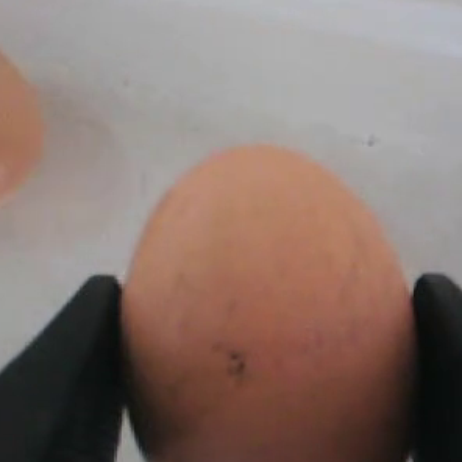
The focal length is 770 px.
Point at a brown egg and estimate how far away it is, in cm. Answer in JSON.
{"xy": [269, 314], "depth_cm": 9.7}
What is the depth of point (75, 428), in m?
0.09
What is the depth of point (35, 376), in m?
0.09
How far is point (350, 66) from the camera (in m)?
0.17
